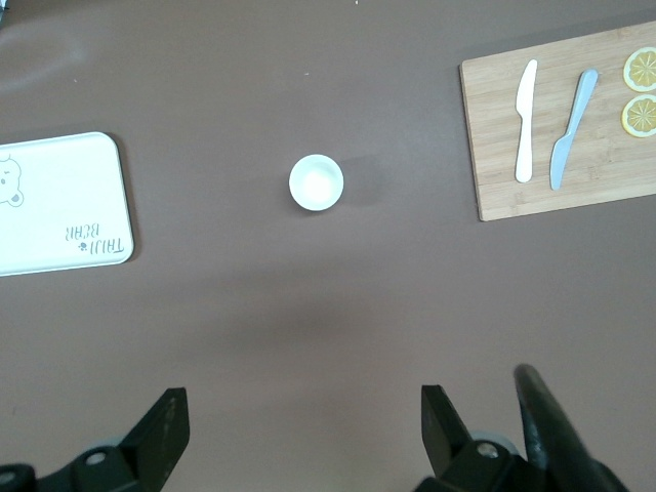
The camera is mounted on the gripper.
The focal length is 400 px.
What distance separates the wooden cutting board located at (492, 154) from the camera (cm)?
59.0 cm
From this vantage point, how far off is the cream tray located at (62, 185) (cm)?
66.6 cm
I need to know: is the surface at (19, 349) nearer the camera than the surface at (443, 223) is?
Nope
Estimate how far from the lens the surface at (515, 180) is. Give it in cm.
59.2 cm
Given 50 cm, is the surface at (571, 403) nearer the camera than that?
Nope
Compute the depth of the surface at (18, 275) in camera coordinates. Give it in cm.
69.9 cm
